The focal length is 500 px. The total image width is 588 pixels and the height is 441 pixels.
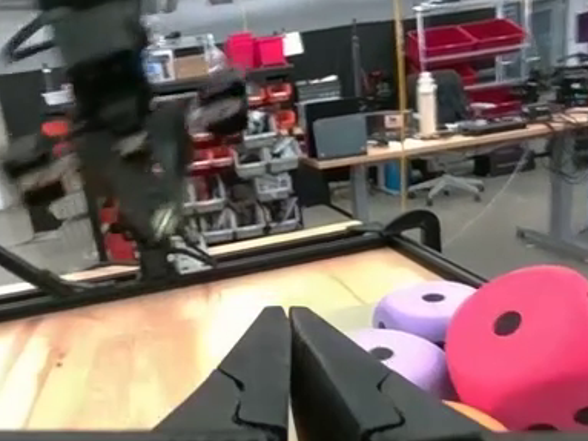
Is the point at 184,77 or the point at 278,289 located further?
the point at 184,77

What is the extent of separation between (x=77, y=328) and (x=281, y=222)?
6.001 ft

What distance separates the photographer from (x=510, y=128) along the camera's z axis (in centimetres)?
255.8

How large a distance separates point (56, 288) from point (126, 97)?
0.467m

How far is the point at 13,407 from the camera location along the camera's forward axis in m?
0.451

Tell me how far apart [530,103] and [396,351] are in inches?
115.82

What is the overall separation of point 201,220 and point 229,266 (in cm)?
163.0

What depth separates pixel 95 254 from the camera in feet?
8.883

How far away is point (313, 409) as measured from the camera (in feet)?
0.261

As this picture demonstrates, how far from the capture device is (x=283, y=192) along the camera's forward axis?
7.795 feet

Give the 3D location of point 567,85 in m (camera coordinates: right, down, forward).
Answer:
(1.482, -0.737, 2.945)

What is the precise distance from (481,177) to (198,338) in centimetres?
428.3

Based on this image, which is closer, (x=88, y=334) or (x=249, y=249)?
(x=88, y=334)

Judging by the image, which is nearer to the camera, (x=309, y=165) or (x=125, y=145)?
(x=125, y=145)

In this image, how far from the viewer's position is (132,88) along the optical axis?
0.326 metres

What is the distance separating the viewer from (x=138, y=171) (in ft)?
1.058

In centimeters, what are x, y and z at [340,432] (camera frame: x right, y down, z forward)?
(0.6, 2.9, 6.7)

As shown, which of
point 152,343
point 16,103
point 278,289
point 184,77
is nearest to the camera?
point 152,343

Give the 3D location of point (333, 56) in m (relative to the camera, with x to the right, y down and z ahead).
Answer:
(0.348, -1.510, 4.731)

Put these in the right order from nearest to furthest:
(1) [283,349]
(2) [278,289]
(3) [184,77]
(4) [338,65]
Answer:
(1) [283,349] → (2) [278,289] → (3) [184,77] → (4) [338,65]

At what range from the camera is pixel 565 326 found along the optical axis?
10.30 inches

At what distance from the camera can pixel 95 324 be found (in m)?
0.626

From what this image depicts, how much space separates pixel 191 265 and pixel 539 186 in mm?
4261
